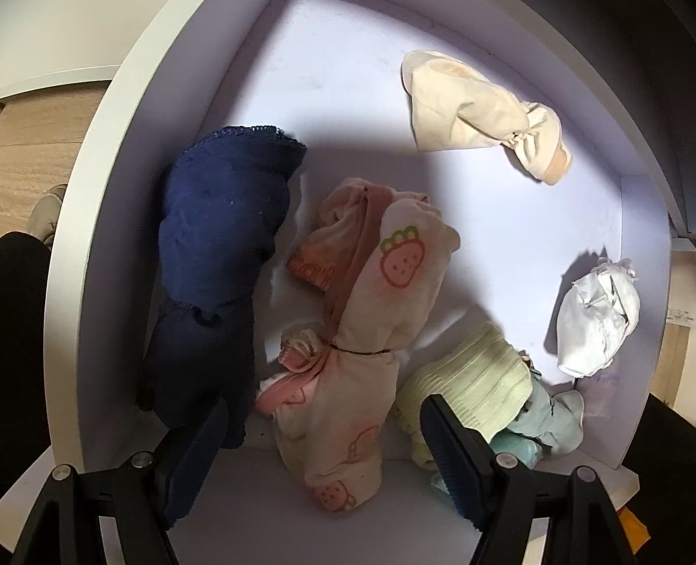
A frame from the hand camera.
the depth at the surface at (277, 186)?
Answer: Along the camera's viewing axis, the surface at (277, 186) is 6.5 in out.
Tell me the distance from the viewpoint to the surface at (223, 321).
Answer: The surface at (223, 321) lies at roughly 6.1 in from the camera.
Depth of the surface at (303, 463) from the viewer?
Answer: The range from the camera to the surface at (303, 463) is 6.9 in.
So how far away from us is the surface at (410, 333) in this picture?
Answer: The distance from the camera to the surface at (410, 333) is 7.2 in.
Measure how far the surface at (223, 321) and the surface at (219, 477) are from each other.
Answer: The surface at (223, 321) and the surface at (219, 477) sit about 4.3 in from each other.
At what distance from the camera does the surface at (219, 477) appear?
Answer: The depth of the surface at (219, 477) is 6.2 in.
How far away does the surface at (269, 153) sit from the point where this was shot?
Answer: The image puts the surface at (269, 153) at a depth of 6.2 in.
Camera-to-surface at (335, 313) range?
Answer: The surface at (335, 313) lies at roughly 7.2 in from the camera.
